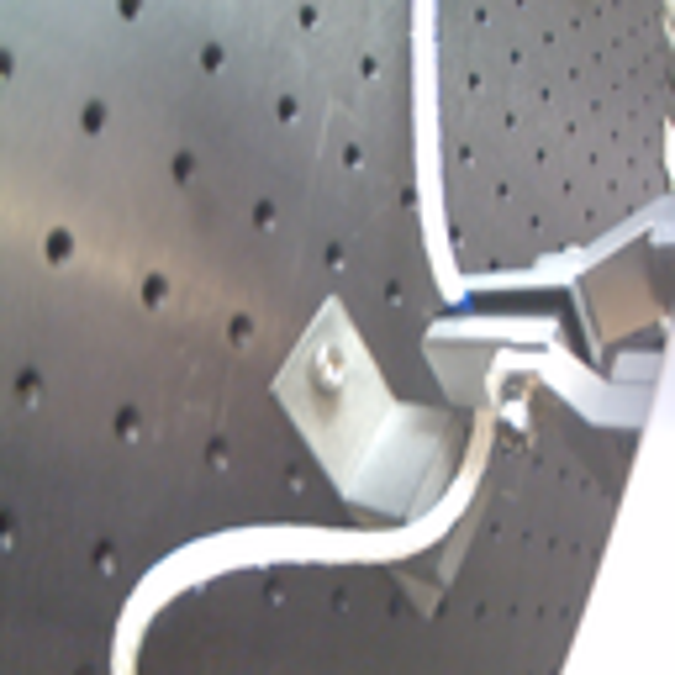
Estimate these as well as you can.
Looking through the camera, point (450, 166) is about 190 mm away.
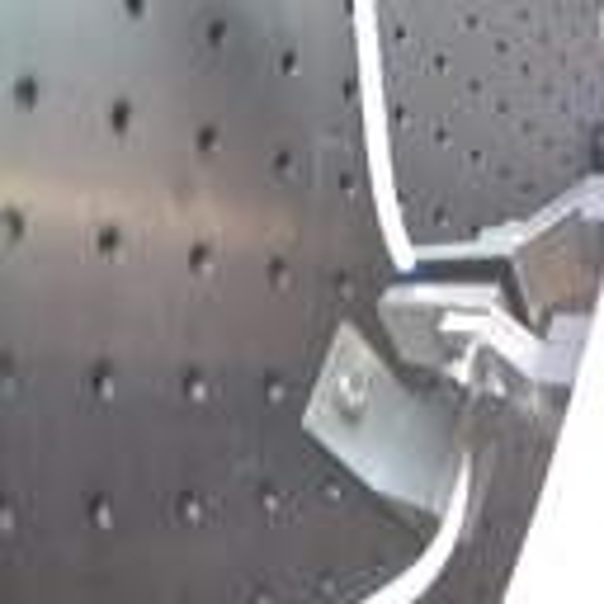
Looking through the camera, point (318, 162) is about 150 mm away.
